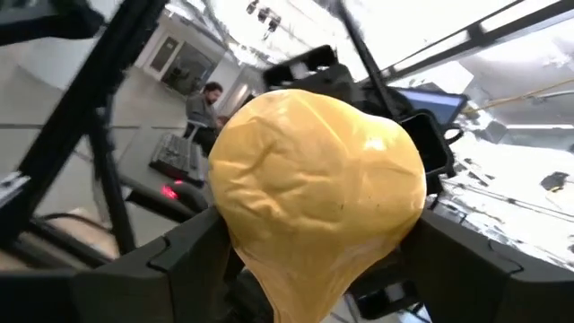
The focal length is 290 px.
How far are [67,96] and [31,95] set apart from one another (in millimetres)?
3752

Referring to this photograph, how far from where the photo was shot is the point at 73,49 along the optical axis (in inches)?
140.31

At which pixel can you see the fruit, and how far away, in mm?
[313, 170], 82 mm

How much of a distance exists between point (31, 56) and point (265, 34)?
10.139 ft

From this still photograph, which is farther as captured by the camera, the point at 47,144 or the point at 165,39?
the point at 165,39

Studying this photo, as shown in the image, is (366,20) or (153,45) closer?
(366,20)

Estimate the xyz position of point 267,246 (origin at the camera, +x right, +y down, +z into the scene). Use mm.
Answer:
(-6, 25, 87)

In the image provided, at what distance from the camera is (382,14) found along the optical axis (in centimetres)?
281.9

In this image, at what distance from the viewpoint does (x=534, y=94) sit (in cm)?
314.2

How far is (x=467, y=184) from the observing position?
4.747 metres

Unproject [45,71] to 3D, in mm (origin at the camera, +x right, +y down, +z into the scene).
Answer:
(-2991, -1133, 3579)

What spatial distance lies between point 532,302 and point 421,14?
2.966 metres

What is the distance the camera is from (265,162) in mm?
85

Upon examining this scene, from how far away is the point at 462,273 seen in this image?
7.0 centimetres

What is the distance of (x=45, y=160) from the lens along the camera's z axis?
0.386 meters

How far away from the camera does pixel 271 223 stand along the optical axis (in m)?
0.084

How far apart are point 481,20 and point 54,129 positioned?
7.155ft

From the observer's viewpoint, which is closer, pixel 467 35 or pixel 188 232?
pixel 188 232
